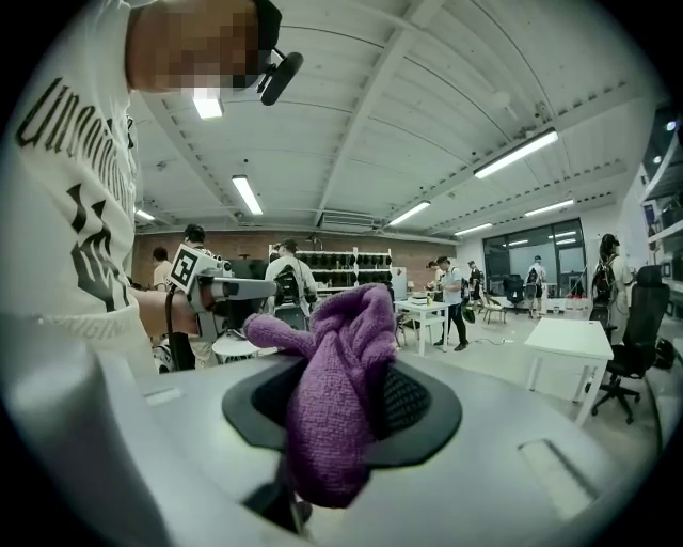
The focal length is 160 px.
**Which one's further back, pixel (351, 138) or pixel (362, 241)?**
pixel (362, 241)

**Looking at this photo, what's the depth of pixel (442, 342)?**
about 2.49 m

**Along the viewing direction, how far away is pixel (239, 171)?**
about 2.07 m

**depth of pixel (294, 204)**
about 3.38 m

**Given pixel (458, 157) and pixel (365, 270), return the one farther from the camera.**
pixel (365, 270)

